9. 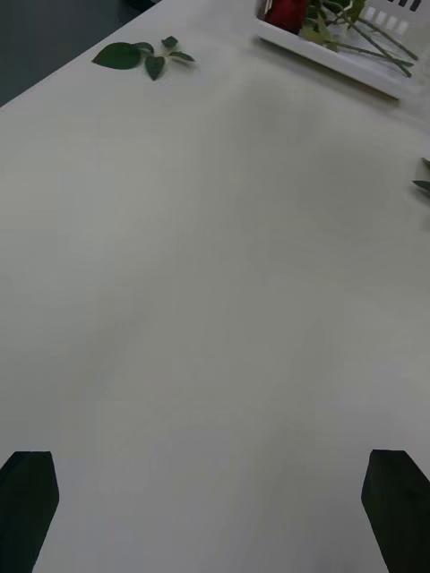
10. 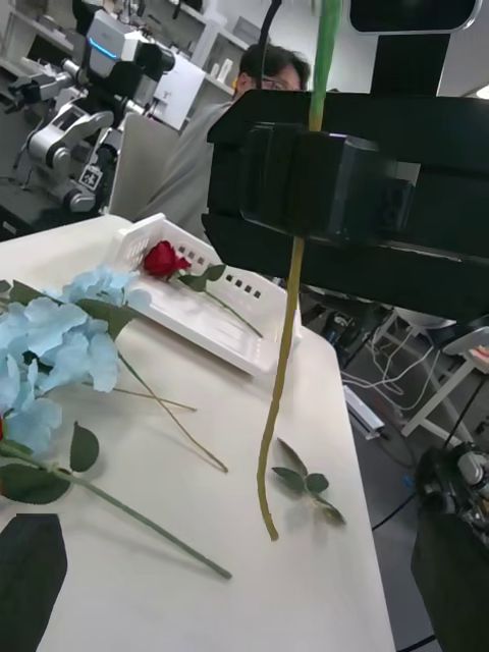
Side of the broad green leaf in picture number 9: left.
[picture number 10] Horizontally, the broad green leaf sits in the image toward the left.
